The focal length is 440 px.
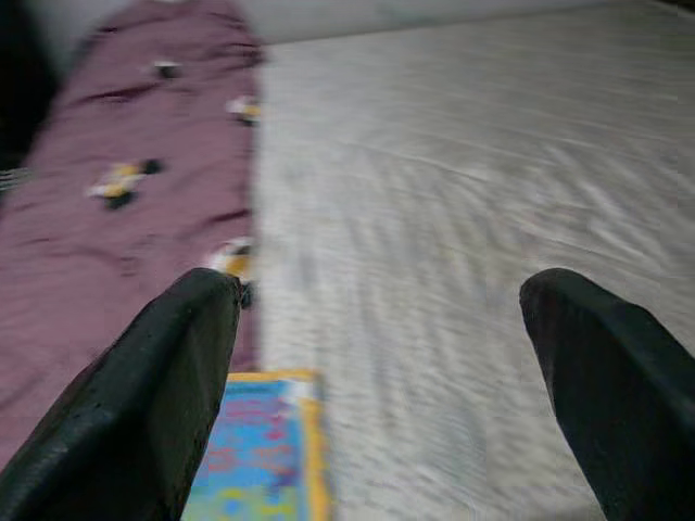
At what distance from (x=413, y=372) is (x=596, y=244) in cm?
32.9

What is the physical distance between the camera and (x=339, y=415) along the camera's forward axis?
18.20 inches

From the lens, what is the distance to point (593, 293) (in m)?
0.083

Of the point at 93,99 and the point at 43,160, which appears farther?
the point at 93,99

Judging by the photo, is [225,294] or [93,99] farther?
[93,99]

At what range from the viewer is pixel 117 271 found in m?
0.612

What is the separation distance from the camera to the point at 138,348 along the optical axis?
0.208ft

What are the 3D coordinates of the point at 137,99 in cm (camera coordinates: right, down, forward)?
(-47.0, -35.1, 98.0)

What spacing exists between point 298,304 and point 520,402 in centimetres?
28.2

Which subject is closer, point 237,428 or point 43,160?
point 237,428

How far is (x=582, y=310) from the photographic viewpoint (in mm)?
80

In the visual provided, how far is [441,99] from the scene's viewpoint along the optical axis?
955 millimetres

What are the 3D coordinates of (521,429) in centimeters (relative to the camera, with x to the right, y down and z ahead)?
(17.0, 16.9, 43.3)

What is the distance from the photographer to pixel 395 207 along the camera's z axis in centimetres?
69.7

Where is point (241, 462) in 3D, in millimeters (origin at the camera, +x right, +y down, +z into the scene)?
(-100, 194, 415)

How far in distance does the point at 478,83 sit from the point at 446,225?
0.511 m

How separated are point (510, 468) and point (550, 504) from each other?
4.0cm

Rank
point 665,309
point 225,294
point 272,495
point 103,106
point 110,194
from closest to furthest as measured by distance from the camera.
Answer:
point 225,294
point 272,495
point 665,309
point 110,194
point 103,106

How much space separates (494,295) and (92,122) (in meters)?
0.879

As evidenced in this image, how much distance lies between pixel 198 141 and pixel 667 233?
0.794 m

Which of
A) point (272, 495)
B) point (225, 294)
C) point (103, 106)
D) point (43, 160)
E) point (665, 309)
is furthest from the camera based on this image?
point (103, 106)

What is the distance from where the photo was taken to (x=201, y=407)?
0.262ft

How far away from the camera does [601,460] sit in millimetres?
75
